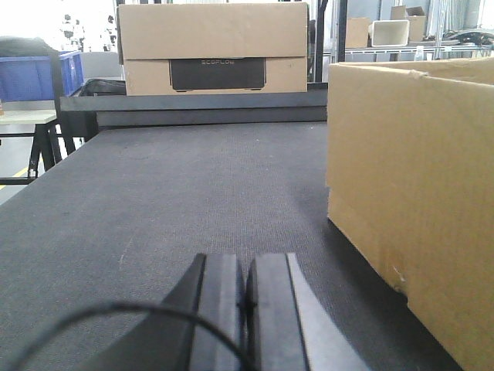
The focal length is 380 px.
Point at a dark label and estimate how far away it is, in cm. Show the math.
Position in the image: (218, 76)
Endpoints: (171, 75), (265, 73)
Size in the image = √((265 − 171)² + (75 − 73)²) = 94 px
Actual size ≈ 25.6 cm
Distance from the camera = focal length × actual size / size in the image = 380 × 25.6 / 94 = 103.5 cm
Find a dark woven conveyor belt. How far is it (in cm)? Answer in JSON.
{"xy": [193, 194], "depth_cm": 59.5}
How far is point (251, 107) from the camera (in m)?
1.05
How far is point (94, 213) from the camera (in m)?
0.54
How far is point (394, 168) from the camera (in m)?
0.32
